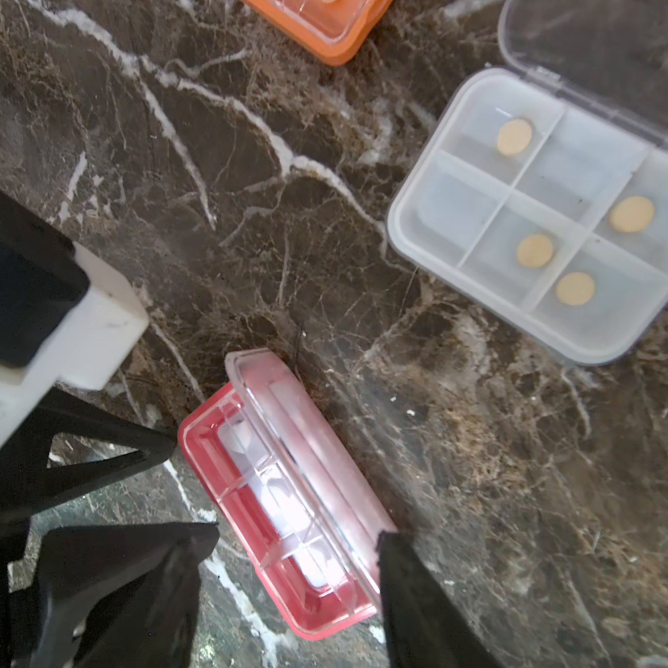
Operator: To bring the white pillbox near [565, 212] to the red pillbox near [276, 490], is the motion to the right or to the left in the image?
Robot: Left.
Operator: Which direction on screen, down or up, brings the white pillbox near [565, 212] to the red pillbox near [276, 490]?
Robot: Down.
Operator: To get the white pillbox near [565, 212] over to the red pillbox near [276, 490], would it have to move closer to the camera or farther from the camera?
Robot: Farther.
